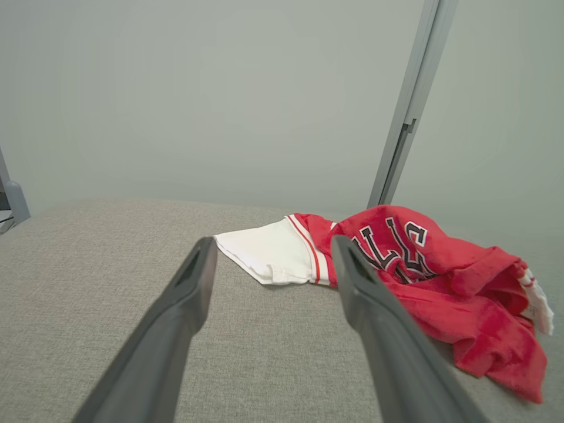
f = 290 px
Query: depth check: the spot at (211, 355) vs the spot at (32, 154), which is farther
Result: spot at (32, 154)
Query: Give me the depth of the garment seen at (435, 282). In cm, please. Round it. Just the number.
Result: 25
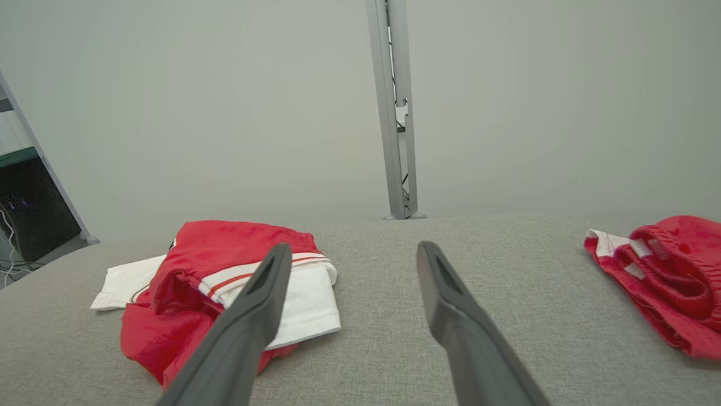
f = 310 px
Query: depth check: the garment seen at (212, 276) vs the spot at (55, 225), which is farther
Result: spot at (55, 225)
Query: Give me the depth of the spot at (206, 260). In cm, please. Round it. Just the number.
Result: 24
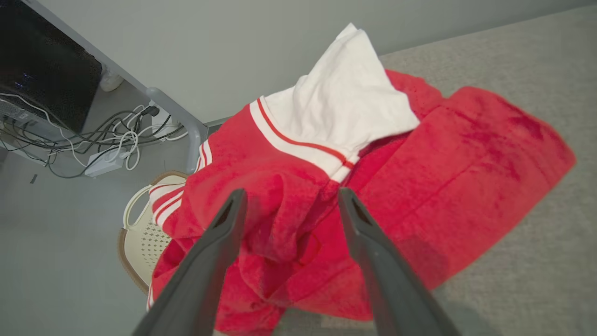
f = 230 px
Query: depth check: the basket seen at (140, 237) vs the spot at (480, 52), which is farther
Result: basket seen at (140, 237)
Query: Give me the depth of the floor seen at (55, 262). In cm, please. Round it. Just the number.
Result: 81
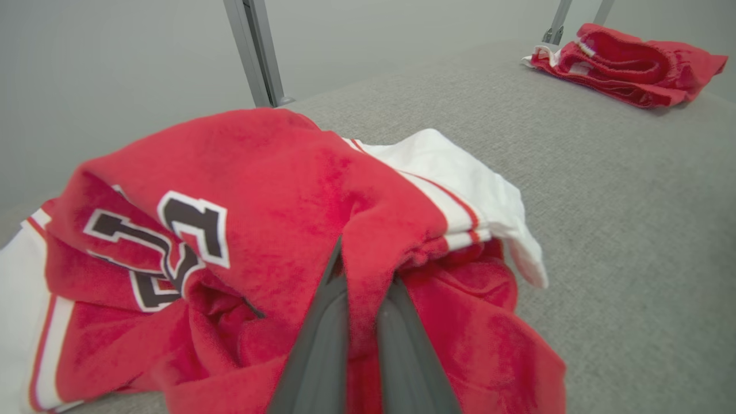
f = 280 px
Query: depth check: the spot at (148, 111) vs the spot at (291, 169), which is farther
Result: spot at (148, 111)
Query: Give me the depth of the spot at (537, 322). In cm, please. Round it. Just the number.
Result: 13
